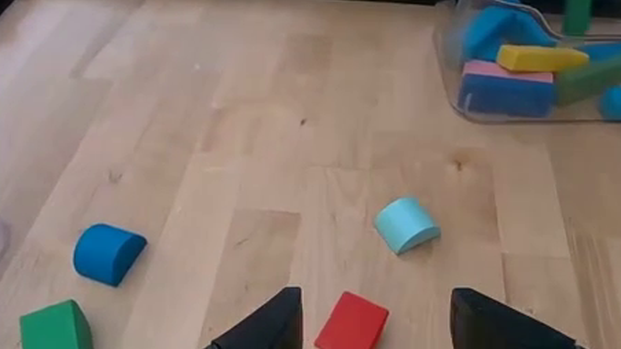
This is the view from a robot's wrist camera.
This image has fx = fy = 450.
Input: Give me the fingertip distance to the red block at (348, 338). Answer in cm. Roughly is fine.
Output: ~14 cm
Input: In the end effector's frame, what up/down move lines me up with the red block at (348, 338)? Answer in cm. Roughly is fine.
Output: 8 cm down
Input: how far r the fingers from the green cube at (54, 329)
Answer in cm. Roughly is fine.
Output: ~22 cm
